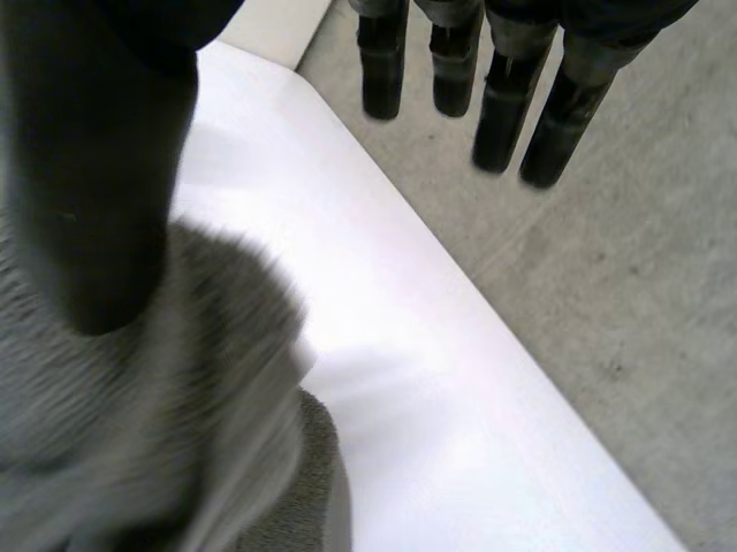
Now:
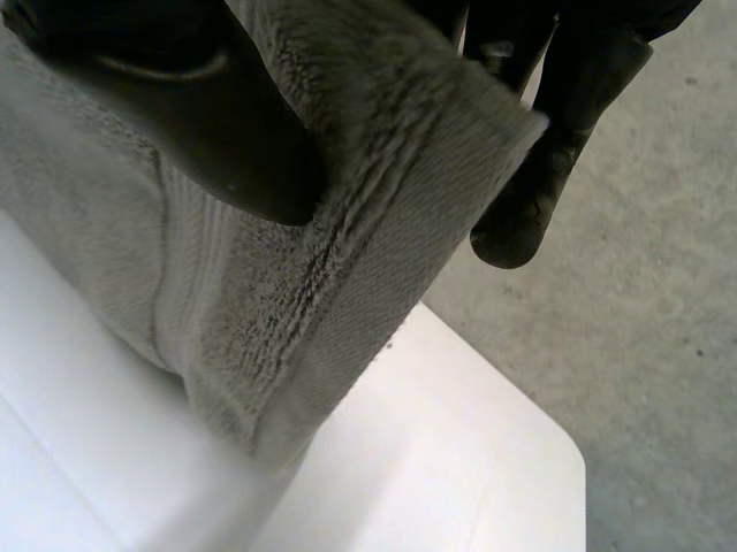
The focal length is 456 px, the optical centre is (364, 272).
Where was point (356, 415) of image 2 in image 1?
out of view
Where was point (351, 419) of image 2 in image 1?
out of view
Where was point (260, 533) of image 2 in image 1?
out of view
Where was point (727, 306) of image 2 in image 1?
out of view
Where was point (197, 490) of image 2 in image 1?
out of view
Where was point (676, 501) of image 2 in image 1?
out of view
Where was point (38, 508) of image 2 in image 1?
out of view
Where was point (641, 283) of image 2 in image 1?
out of view
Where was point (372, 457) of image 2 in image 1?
out of view
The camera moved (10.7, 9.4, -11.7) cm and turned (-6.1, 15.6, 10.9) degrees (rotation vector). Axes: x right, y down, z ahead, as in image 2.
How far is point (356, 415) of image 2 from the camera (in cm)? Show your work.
Match in image 1: out of view, so can't triangulate
Depth by eye ≈ 45.0 cm
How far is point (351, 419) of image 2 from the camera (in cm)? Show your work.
Match in image 1: out of view, so can't triangulate
Depth by eye ≈ 44.4 cm
